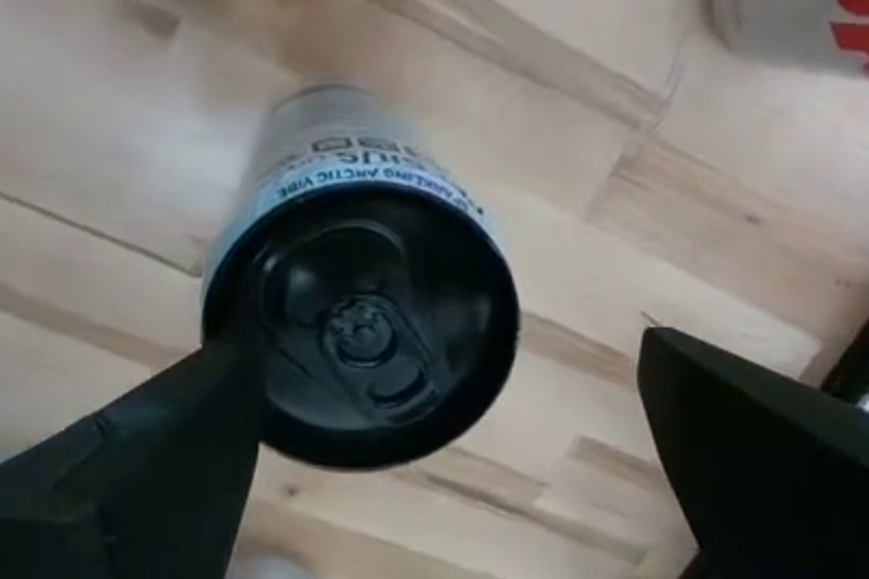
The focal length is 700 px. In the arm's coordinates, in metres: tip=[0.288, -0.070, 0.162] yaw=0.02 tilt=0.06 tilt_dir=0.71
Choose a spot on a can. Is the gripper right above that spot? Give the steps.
Can: at (358, 278)
Where the gripper would land: (460, 322)
Error right in the picture ~ -0.018 m
Error up in the picture ~ 0.008 m
Picture right, in the arm's axes = (cos(yaw), sin(yaw)) = (cos(0.02), sin(0.02)) = (1.000, 0.020)
Picture up, in the arm's axes = (-sin(yaw), cos(yaw)) = (-0.020, 1.000)
Move = error right * picture right + error up * picture up = -0.018 * (1.000, 0.020) + 0.008 * (-0.020, 1.000) = (-0.018, 0.008) m
Target = tip + move = (0.288, -0.070) + (-0.018, 0.008) = (0.270, -0.062) m
Distance to move = sqrt((-0.018)**2 + 0.008**2) = 0.01970 m
Lined up (within 0.02 m)? 0.01970 < 0.02, so yes
